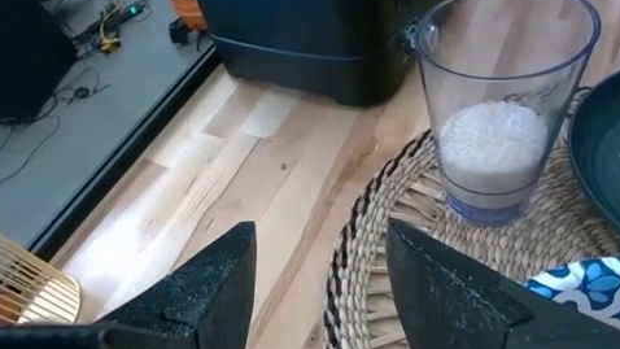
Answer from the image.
Measured from the camera, the point at (110, 136) is 1764mm away.
Along the camera's viewing axis, the point at (286, 72) is 431mm out.
In camera coordinates, the point at (584, 51) has a depth of 197mm.
The depth of the point at (156, 84) exceeds that of the point at (445, 190) by 1599mm.
The range from the camera to the point at (64, 42) is 2198mm.
The depth of the point at (404, 48) is 399mm.
